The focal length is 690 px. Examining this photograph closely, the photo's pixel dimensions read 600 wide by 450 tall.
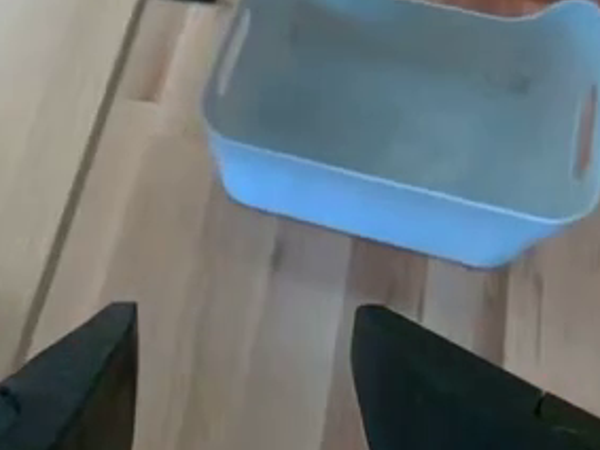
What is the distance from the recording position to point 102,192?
407 millimetres

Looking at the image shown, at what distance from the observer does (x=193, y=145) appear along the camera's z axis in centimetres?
42.5

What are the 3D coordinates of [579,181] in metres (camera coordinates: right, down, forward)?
(0.136, -0.022, 0.364)

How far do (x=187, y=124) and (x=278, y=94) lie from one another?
62 mm

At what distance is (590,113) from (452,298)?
12.3 centimetres

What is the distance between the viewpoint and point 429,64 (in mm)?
454

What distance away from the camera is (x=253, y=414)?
1.188 feet

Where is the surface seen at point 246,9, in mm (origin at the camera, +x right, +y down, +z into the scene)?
(-32, -125, 398)

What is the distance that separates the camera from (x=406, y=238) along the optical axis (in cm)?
39.4

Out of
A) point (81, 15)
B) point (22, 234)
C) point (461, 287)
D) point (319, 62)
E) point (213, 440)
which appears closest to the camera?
point (22, 234)

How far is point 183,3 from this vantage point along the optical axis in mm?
470

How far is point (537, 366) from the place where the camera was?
1.267 ft

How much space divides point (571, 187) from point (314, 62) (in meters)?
0.176

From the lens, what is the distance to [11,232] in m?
0.245

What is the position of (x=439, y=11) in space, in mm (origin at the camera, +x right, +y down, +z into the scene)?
(81, -127, 422)

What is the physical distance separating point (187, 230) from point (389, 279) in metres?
0.119

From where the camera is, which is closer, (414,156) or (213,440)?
(213,440)

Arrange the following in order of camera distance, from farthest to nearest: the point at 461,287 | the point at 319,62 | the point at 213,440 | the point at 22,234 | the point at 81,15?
the point at 319,62 > the point at 461,287 > the point at 213,440 > the point at 81,15 > the point at 22,234

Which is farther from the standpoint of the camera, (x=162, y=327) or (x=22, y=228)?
(x=162, y=327)

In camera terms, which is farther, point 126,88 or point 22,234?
point 126,88

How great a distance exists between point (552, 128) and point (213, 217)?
0.208 m

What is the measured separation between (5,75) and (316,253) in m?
0.200

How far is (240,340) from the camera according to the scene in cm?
37.8
